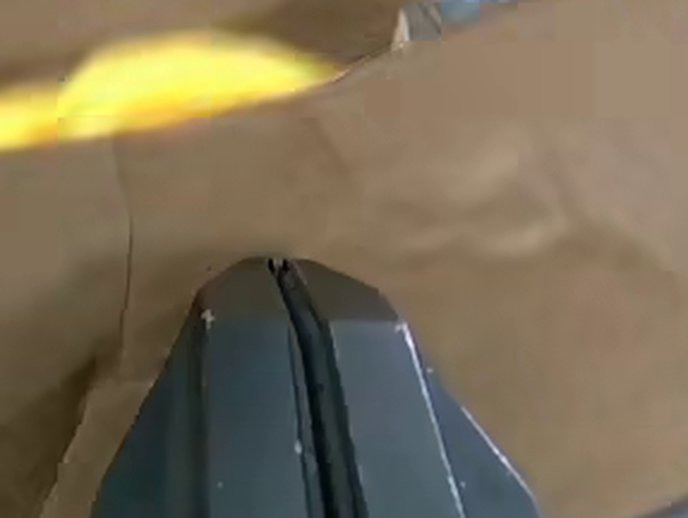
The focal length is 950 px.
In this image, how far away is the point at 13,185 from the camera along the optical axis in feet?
0.30

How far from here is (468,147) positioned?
11.5 centimetres

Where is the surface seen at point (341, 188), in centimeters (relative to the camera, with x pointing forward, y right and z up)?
(10.7, -0.1, 0.8)

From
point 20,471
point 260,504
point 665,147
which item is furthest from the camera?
point 665,147

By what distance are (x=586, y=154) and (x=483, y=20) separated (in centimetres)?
2.1

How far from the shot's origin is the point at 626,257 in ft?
0.40

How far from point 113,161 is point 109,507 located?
0.146 ft

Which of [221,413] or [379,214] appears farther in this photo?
[379,214]

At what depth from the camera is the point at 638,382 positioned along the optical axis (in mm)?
116

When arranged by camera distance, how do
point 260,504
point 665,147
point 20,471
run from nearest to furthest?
1. point 260,504
2. point 20,471
3. point 665,147

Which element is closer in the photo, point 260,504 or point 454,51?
point 260,504

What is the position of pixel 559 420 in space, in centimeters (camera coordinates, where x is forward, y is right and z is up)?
(11.4, 2.4, -1.9)

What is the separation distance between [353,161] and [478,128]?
17mm

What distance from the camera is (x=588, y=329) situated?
4.63 inches

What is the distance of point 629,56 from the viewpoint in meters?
0.12

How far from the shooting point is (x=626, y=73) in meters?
0.12

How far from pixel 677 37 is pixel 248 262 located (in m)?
0.07

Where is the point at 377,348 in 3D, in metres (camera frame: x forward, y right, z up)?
(0.077, 0.002, -0.007)

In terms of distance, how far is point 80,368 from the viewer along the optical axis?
9.4 cm

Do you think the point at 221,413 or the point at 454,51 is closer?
the point at 221,413

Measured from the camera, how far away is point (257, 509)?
0.06 m
